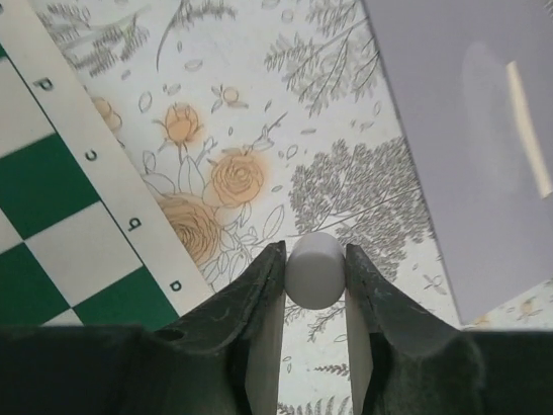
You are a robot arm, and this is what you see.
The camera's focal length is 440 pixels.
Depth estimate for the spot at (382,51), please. Roughly 253 millimeters
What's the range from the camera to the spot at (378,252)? Roughly 257 millimeters
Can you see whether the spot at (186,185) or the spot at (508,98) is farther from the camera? The spot at (508,98)
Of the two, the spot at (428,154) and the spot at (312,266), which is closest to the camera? The spot at (312,266)
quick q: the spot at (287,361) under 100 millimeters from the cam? No
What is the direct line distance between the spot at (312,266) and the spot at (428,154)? Roughly 165 millimeters
